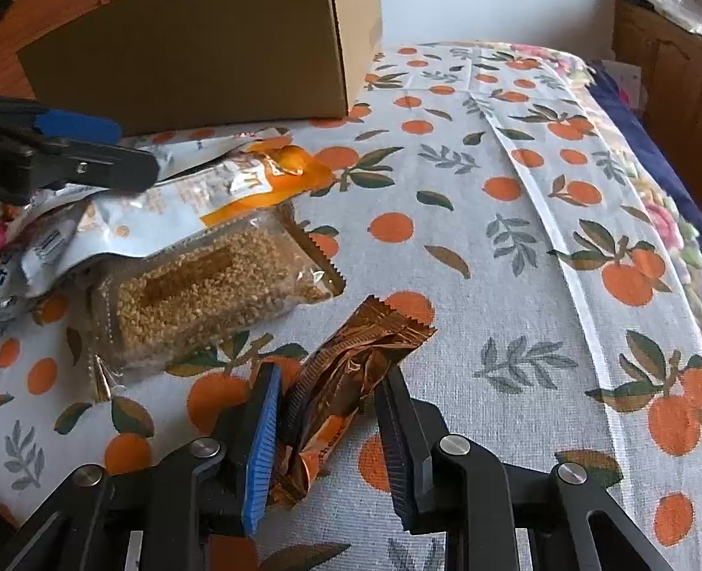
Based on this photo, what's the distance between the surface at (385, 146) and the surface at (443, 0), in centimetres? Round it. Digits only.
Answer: 190
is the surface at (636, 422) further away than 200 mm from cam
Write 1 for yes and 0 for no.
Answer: 0
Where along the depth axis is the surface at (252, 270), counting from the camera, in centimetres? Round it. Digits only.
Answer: 14
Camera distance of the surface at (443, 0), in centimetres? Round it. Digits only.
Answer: 152
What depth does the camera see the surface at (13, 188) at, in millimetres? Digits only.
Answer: 92
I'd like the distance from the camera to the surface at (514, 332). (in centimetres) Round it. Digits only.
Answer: 14
